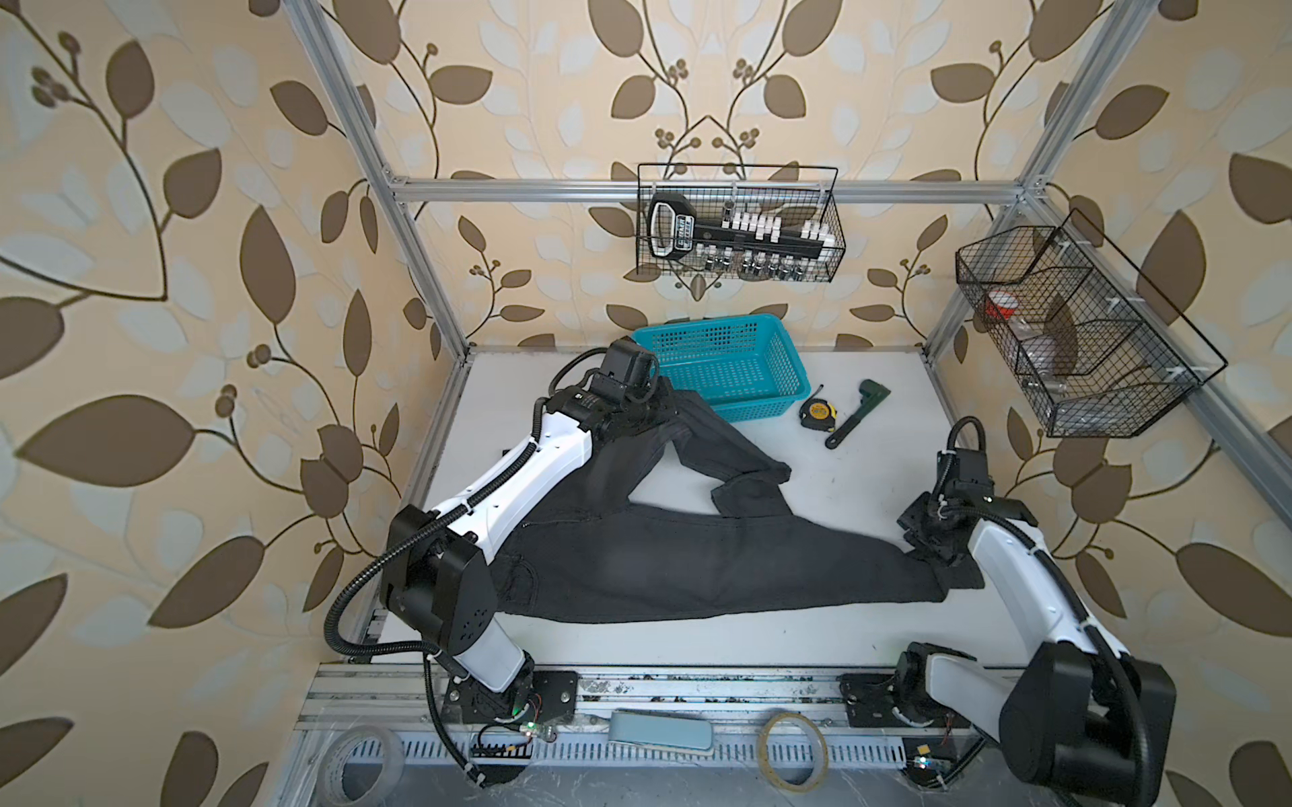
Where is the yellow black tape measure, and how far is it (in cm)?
(817, 413), 107.2 cm
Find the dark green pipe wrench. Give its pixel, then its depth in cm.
(871, 391), 112.8 cm
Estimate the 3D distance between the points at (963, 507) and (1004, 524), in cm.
6.3
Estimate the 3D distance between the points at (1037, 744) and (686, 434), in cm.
53.6
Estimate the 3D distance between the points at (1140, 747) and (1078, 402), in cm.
41.5
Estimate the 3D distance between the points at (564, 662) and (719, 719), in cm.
25.6
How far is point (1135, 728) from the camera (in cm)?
37.2
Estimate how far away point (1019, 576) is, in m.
0.502
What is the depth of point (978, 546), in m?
0.578
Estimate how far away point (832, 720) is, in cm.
73.8
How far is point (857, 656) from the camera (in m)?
0.787
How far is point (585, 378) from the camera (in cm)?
64.8
